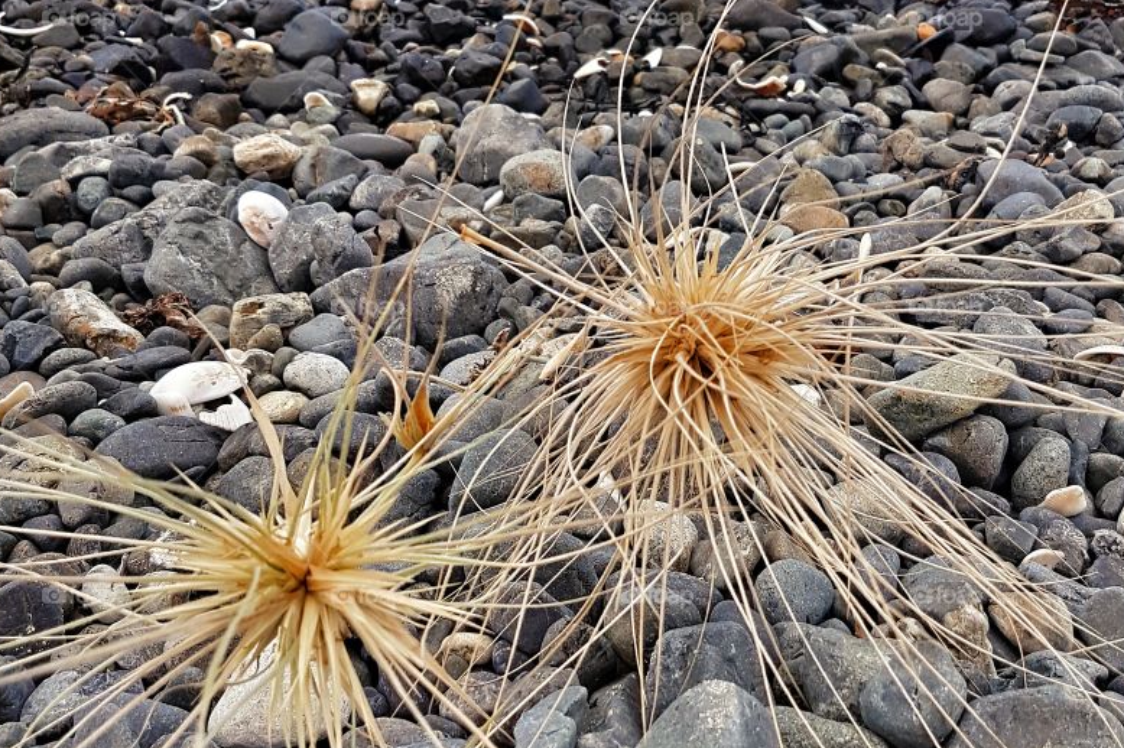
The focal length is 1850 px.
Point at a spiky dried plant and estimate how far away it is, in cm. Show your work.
Position in the image: (821, 412)
Edge pixels: (569, 197), (1110, 715)
Apparent span = √((1110 - 569)² + (715 - 197)²) = 749 px
Actual span ≈ 30.0 cm
Distance = focal length × actual span / apparent span = 1850 × 30.0 / 749 = 74.1 cm
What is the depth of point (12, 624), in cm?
74.9
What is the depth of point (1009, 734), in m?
0.64
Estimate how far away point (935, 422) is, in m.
0.84
